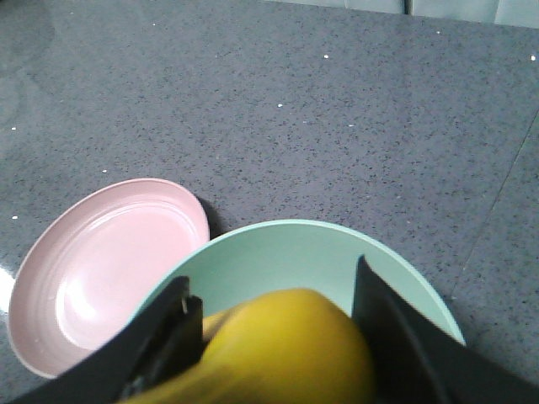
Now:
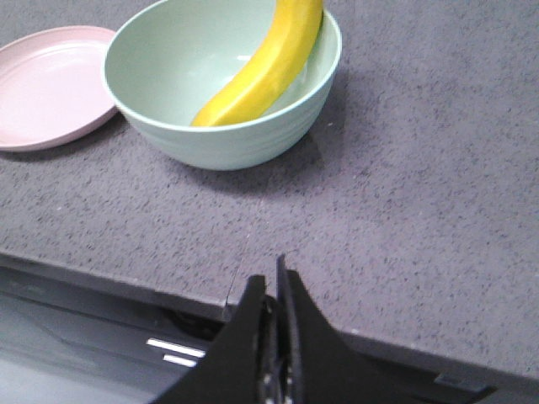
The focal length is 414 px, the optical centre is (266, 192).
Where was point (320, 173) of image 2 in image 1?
out of view
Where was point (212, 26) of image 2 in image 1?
[294, 259]
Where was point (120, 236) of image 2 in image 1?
out of view
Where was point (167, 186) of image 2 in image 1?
out of view
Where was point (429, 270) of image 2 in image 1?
out of view
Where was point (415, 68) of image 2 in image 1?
out of view
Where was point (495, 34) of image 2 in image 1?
out of view
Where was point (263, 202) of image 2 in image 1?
out of view
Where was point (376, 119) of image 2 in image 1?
out of view
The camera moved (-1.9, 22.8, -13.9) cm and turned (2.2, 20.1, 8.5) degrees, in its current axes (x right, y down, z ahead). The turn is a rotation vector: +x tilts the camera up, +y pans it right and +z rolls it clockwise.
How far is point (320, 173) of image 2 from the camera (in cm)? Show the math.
Match in image 1: out of view, so can't triangulate
Estimated depth ≈ 37.5 cm
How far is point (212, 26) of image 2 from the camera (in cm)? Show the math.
Match in image 1: (294, 259)
Lens distortion: small
Without the rotation = (294, 259) rotated by (-2.2, -20.1, -8.5) degrees = (157, 284)
Parallax in y = 284 - 26 = 258 px
Pixels from centre = 284 - 192 = 92 px
Depth = (focal length * move down - pixels from centre * move ahead) / parallax = (414 * 22.8 - 92 * (-13.9)) / 258 = (9439.2 - (-1278.8)) / 258 = 10718 / 258 = 41.5 cm
